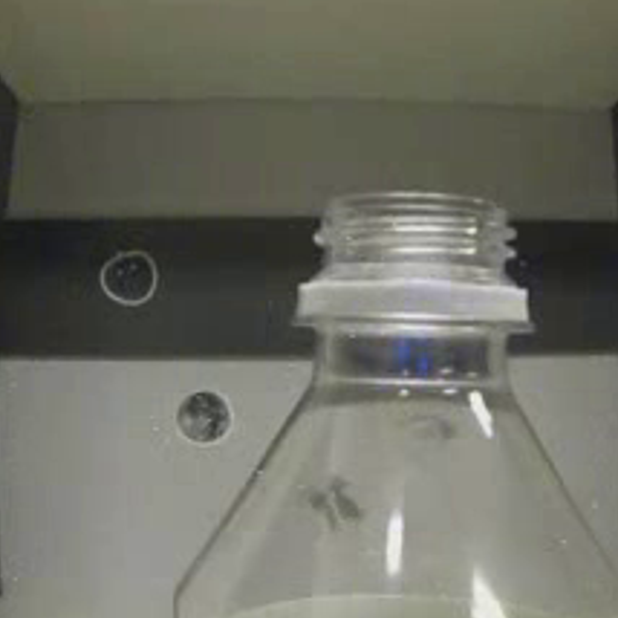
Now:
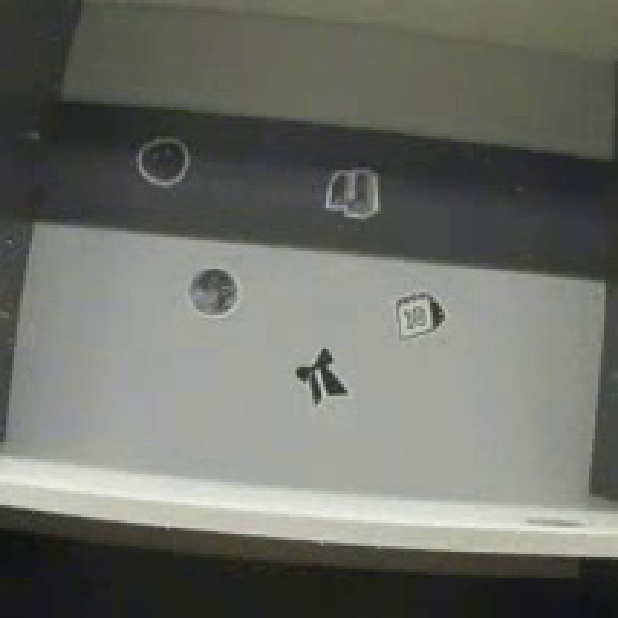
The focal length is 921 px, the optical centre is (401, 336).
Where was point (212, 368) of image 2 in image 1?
[214, 502]
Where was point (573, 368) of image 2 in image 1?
[602, 456]
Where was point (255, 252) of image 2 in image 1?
[244, 368]
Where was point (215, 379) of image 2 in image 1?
[219, 514]
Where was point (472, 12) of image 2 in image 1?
[447, 74]
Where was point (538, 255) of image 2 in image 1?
[551, 335]
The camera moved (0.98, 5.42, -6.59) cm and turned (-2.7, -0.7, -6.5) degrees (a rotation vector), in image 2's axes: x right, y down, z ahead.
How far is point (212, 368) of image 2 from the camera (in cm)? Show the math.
Match in image 1: (214, 502)
Lens distortion: too large to triangulate
Depth by eye: about 69.9 cm
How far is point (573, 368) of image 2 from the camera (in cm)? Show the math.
Match in image 1: (602, 456)
Lens distortion: too large to triangulate
Depth by eye: about 73.5 cm
